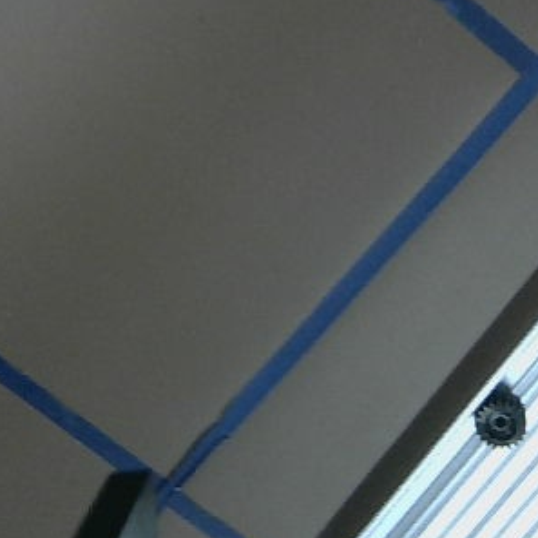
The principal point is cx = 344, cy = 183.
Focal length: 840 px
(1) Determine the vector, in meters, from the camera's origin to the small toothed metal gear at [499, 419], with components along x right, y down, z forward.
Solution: (0.064, 0.098, 0.350)
